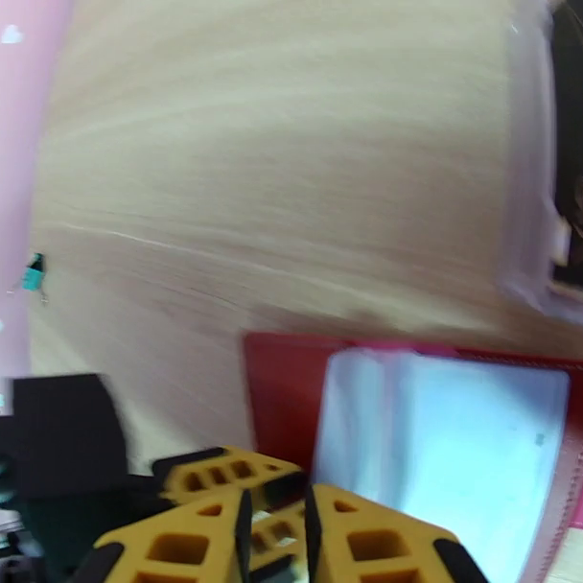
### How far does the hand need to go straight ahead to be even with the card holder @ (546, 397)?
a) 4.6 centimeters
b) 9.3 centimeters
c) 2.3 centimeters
c

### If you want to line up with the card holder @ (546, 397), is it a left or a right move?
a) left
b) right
b

